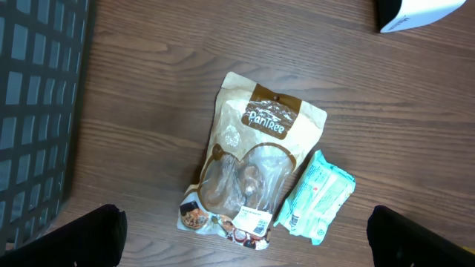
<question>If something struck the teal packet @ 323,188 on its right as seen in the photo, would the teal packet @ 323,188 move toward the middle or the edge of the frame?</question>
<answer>the middle</answer>
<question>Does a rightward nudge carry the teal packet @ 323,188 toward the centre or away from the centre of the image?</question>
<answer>away from the centre</answer>
